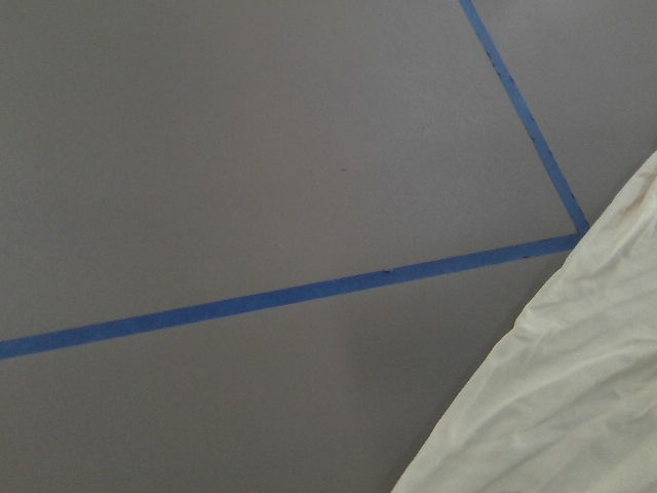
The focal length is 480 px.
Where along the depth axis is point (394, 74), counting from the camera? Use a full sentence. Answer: As far as I can tell, point (394, 74) is 35.7 cm from the camera.
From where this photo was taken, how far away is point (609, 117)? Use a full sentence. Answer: The estimated depth of point (609, 117) from the camera is 35.4 cm.
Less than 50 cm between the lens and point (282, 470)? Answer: Yes
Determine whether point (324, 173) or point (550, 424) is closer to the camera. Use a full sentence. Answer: The nearer to the camera, of point (324, 173) and point (550, 424), is point (550, 424).
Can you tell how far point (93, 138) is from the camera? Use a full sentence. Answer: In camera coordinates, point (93, 138) has a depth of 31.1 cm.
